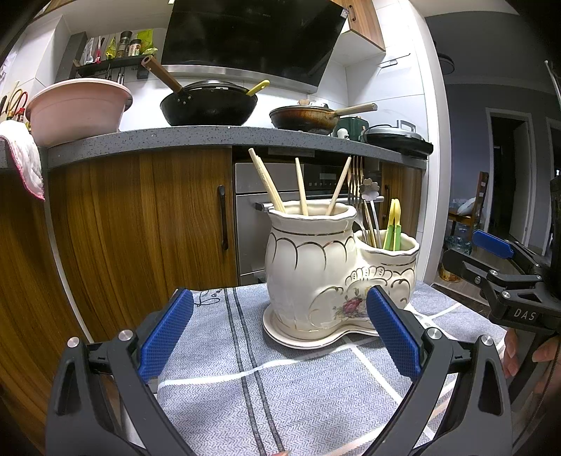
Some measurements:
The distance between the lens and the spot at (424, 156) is 81.7 centimeters.
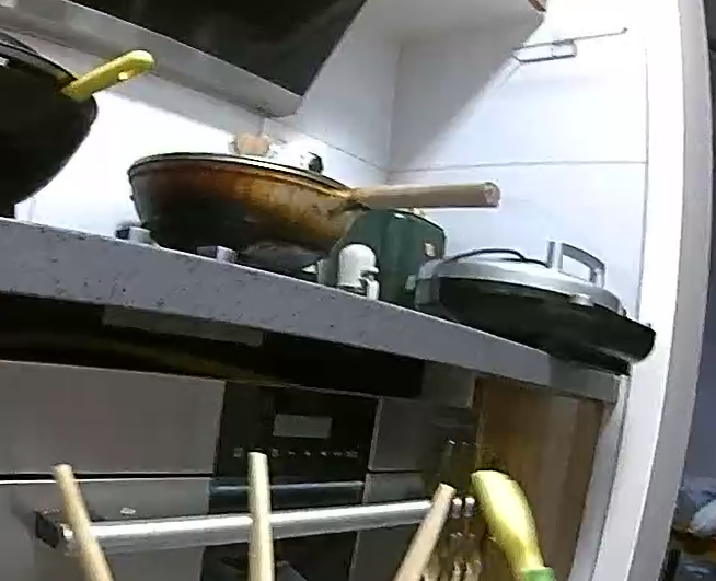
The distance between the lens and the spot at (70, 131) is 62.1 centimeters.
